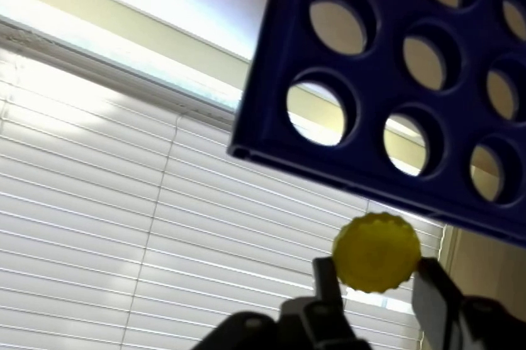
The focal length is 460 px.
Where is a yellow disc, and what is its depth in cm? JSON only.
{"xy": [377, 246], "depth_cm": 15.9}
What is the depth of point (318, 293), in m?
0.141
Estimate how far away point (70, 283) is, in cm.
57.7
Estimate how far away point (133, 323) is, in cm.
60.9
